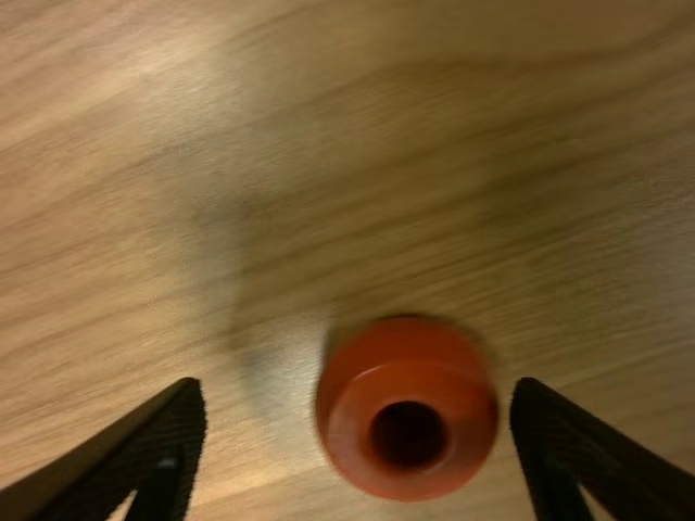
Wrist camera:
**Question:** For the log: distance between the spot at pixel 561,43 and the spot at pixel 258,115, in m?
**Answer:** Somewhere around 0.065 meters.

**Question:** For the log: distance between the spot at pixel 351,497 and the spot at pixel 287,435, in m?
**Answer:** Somewhere around 0.028 meters.

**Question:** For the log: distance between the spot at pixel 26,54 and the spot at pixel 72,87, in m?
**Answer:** Somewhere around 0.011 meters.

